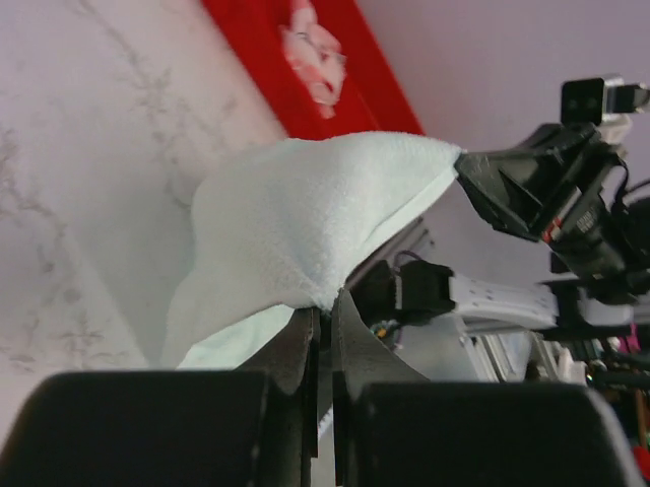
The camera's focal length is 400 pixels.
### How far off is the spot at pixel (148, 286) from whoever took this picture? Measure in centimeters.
Relative to the camera, the spot at pixel (148, 286) sits at a depth of 39.7 cm.

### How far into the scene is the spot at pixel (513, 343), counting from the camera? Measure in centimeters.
The range from the camera to the spot at pixel (513, 343) is 112.5 cm.

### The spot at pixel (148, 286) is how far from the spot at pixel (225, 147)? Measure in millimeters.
Between the spot at pixel (225, 147) and the spot at pixel (148, 286), the distance is 206 mm.

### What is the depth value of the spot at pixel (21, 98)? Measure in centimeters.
From the viewpoint of this photo, the spot at pixel (21, 98) is 34.8 cm away.

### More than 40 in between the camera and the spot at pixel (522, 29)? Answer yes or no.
No.

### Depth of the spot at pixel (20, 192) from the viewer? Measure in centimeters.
In this image, the depth of the spot at pixel (20, 192) is roughly 33.3 cm.

